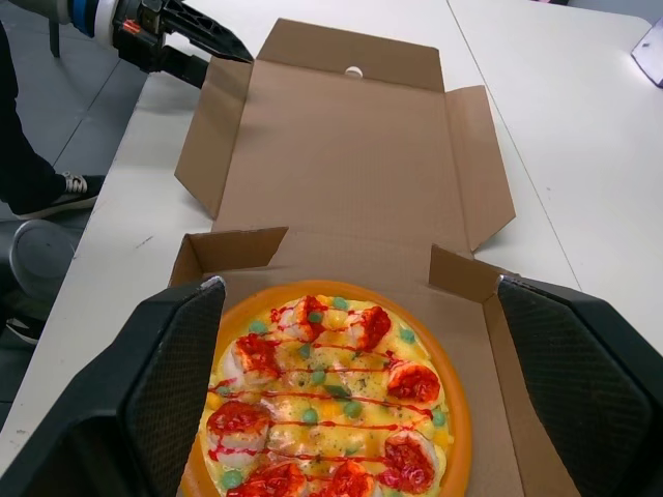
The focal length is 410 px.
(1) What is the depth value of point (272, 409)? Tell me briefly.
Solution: Its depth is about 0.23 m.
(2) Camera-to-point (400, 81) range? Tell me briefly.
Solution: Estimated at 0.46 m.
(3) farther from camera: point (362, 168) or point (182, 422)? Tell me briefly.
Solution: It would be point (362, 168).
